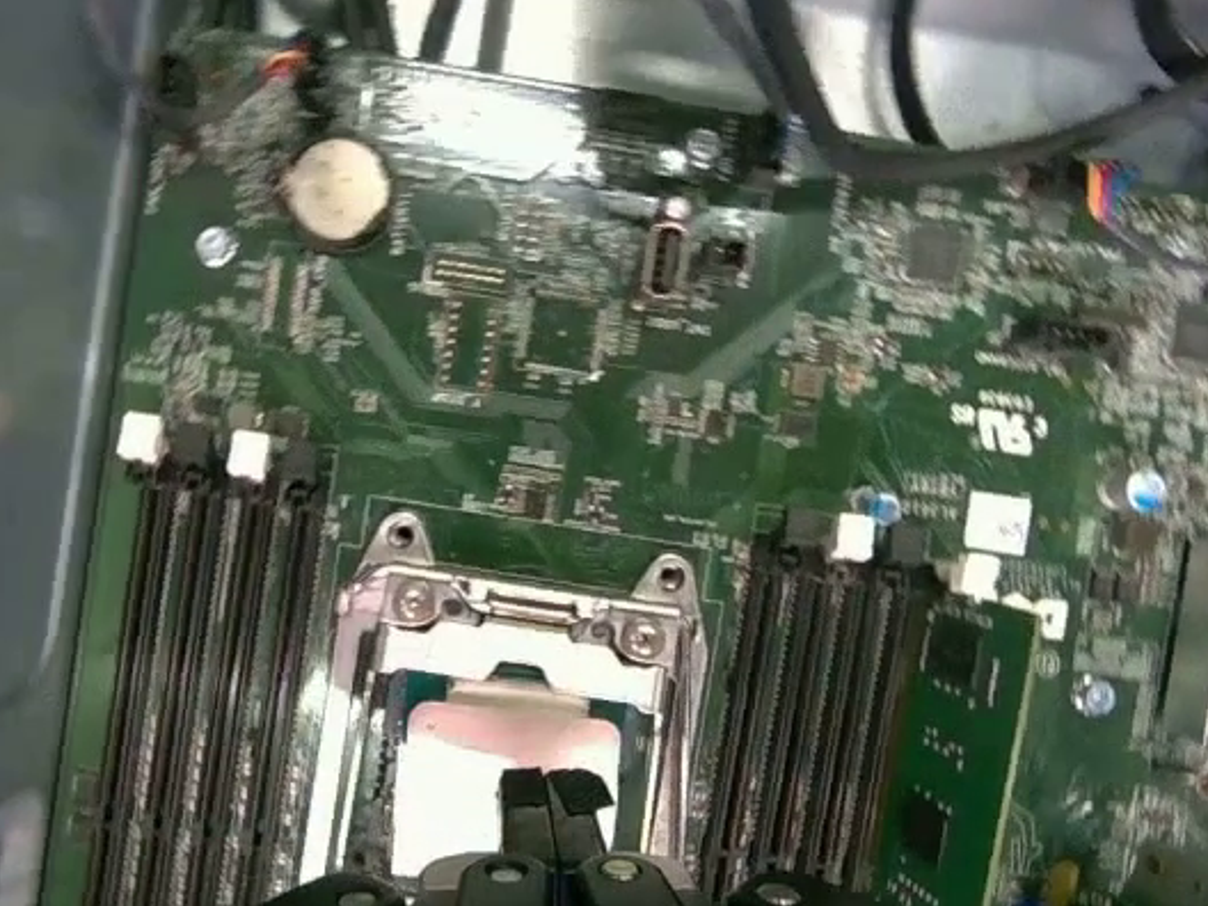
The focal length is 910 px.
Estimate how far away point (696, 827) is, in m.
0.187
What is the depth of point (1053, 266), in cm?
18.7
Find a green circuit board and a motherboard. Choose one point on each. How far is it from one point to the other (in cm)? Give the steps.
Green circuit board: pixel (948, 351), depth ~ 18.7 cm
Motherboard: pixel (557, 431), depth ~ 18.6 cm
Difference in the image plane ~ 8.3 cm
Depth difference = 18.7 - 18.6 = 0.1 cm
Distance = sqrt(difference in the image plane**2 + depth difference**2) = sqrt(8.3**2 + 0.1**2) = 8.3 cm
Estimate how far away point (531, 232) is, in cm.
18.5
